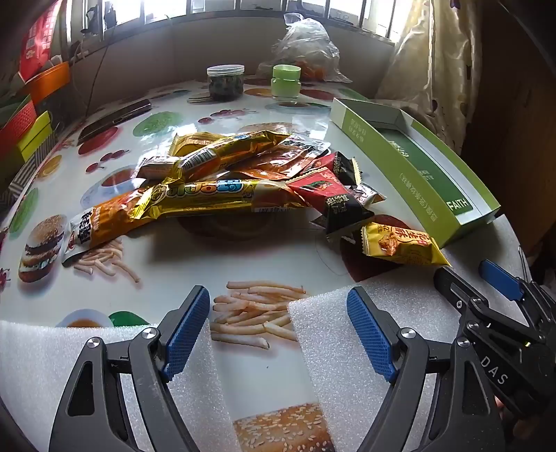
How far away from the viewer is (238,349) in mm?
102

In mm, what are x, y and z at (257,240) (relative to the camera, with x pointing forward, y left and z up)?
(147, 13, -5)

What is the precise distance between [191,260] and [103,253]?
0.081m

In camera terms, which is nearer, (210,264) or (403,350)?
(403,350)

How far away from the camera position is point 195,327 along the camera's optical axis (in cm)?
8.9

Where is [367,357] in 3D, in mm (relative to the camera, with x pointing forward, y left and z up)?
(98, -51, -70)

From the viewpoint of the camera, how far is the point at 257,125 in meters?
0.254

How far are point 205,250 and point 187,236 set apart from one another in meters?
0.019

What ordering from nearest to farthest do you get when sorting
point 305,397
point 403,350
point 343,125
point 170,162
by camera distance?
point 403,350 → point 305,397 → point 170,162 → point 343,125

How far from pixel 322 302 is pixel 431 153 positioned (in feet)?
1.009

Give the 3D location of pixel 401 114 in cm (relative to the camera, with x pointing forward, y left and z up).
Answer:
(28.7, -22.2, 21.1)

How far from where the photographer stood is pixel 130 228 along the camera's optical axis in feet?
0.462

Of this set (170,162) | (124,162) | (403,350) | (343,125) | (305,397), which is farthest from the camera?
(343,125)

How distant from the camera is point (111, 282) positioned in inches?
4.56

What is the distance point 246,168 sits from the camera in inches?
6.94

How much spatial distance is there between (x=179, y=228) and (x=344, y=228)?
0.379 ft

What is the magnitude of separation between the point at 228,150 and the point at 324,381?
177 mm

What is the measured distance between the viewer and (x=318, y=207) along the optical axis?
139 millimetres

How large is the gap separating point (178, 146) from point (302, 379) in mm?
214

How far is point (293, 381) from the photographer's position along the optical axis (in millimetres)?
94

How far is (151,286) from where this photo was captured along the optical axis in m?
0.119

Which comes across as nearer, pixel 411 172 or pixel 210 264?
pixel 210 264
